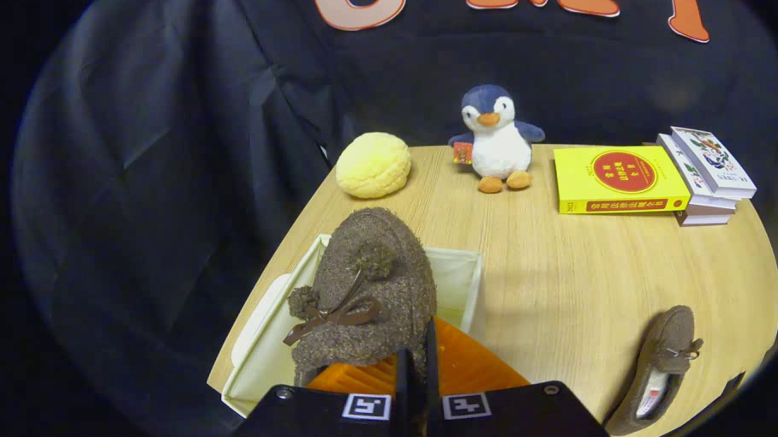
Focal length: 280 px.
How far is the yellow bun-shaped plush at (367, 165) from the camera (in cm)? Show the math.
True size ≈ 15.2 cm
Edges: (336, 165), (410, 165)
Apparent size = 410 − 336 = 74 px
Depth = focal length × true size / apparent size = 280 × 15.2 / 74 = 57.5 cm
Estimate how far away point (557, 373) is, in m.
0.262
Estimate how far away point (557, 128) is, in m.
0.657
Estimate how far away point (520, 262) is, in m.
0.411
